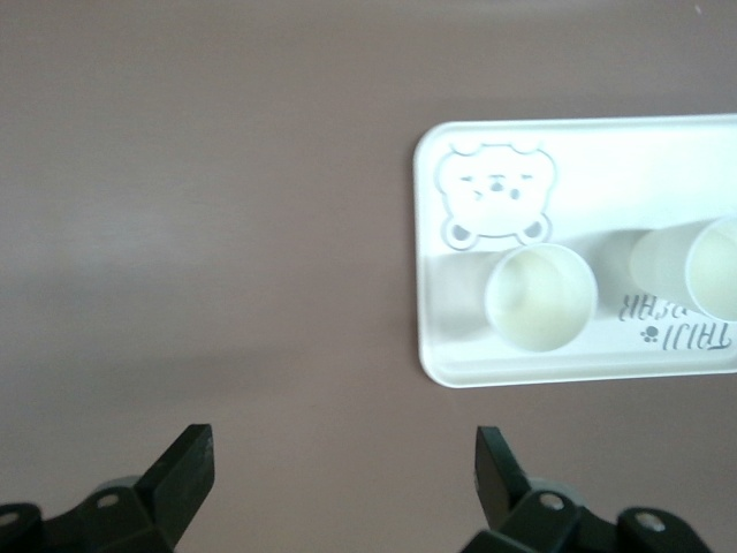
Q: in the cam frame, jaws up or down toward the cups at (x=540, y=297)
A: Up.
Q: From the jaws, how far left or right is the cups at (x=540, y=297), in cm?
A: Right 15.6 cm.
Q: If the end effector travels 10 cm straight along where it's pointed, does it stop short of the cups at (x=540, y=297)? (Y/N)
A: Y.
